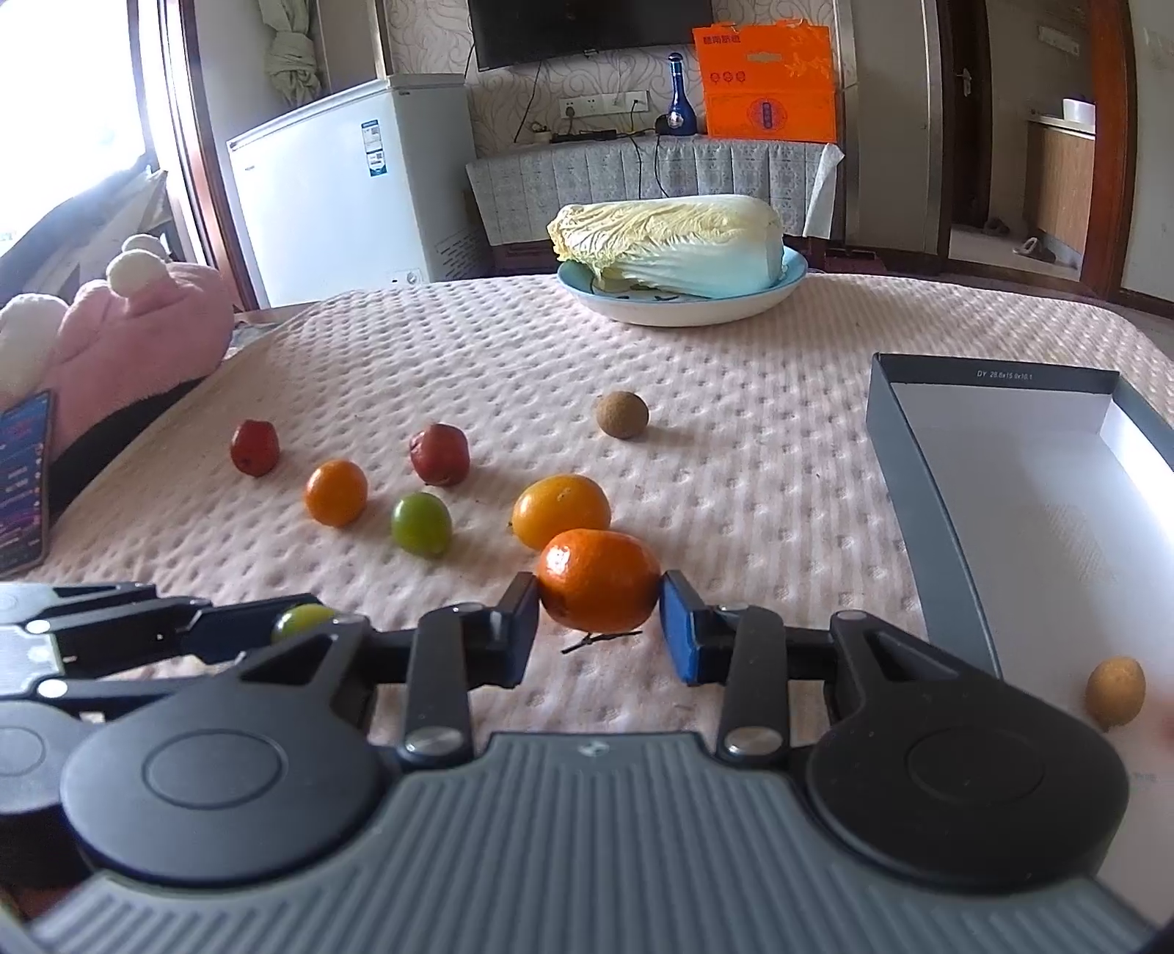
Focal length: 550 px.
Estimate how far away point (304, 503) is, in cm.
26.6
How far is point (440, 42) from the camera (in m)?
1.72
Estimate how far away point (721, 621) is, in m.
0.10
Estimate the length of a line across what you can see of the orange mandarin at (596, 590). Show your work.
Physical size ≈ 2.7 cm
Edges: (594, 632), (600, 530)
Size in the image = √((600 − 594)² + (632 − 530)²) = 102 px
